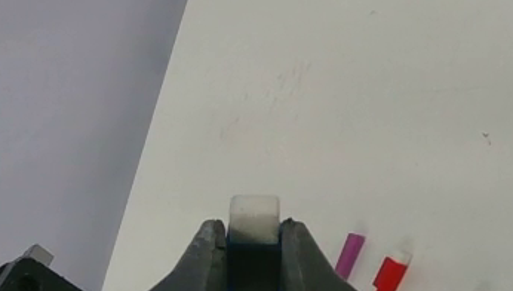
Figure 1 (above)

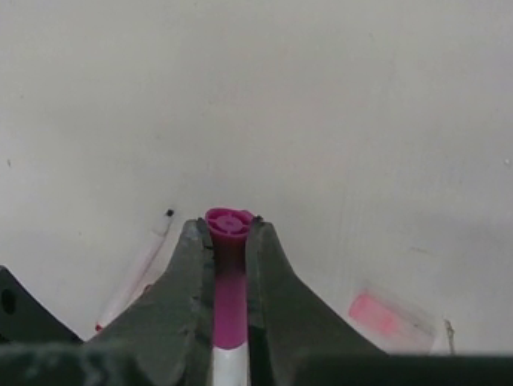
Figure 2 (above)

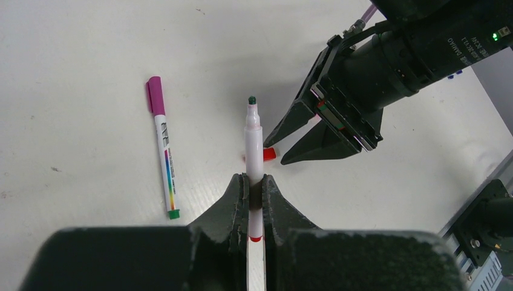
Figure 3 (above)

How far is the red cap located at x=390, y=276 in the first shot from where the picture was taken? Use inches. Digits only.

17.3

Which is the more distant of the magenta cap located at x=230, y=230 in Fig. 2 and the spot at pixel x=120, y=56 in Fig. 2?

spot at pixel x=120, y=56 in Fig. 2

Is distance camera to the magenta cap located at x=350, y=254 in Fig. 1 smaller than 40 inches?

yes

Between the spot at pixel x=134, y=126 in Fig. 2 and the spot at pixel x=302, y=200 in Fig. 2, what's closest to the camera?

spot at pixel x=302, y=200 in Fig. 2

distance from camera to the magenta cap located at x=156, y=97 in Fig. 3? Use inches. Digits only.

10.0

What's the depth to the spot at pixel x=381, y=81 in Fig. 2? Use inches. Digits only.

12.5

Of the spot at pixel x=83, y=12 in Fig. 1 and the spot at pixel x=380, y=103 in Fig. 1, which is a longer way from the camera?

spot at pixel x=83, y=12 in Fig. 1

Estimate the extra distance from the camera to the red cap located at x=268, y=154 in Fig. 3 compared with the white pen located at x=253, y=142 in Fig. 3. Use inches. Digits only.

6.4

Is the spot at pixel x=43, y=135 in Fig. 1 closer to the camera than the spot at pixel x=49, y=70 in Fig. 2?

no

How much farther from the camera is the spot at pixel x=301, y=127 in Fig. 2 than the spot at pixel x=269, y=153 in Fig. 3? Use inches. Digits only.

1.8

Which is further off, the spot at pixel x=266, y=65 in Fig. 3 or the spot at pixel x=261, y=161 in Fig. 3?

spot at pixel x=266, y=65 in Fig. 3

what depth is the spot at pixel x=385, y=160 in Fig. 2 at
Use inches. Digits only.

12.3

